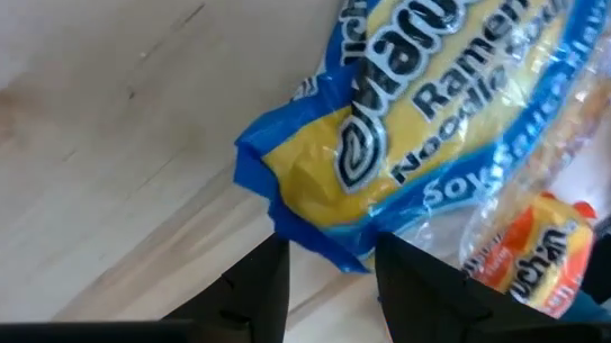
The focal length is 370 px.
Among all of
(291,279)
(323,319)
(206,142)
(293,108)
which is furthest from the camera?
(323,319)

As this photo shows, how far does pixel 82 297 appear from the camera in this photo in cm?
11.9

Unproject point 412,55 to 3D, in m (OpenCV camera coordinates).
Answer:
(0.027, -0.029, 0.093)

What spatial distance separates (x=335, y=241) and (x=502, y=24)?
73 millimetres

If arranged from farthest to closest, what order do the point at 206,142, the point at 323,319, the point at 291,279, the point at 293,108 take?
the point at 323,319 → the point at 291,279 → the point at 206,142 → the point at 293,108

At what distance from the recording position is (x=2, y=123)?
85 millimetres

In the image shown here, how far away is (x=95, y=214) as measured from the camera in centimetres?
10.7

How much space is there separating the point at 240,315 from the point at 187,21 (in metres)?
0.07

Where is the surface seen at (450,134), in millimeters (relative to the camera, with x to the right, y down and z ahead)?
(39, -10, 99)

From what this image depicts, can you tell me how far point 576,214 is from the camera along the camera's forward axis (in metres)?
0.17

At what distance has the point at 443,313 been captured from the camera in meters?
0.07

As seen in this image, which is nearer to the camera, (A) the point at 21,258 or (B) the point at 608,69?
(A) the point at 21,258

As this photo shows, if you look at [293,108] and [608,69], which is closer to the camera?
[293,108]

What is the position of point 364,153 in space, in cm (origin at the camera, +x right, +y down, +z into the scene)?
(1.5, -0.4, 9.3)

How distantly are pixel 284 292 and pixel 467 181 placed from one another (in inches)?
2.40

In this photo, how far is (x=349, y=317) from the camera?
0.20 meters

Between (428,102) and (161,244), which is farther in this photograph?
(161,244)

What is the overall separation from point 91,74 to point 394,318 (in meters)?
0.10

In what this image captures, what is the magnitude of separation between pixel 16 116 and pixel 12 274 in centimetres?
5.0

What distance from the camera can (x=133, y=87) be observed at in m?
0.10

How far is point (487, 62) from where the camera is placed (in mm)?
97

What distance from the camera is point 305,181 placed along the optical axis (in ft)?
0.31

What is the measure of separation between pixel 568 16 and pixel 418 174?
62 millimetres
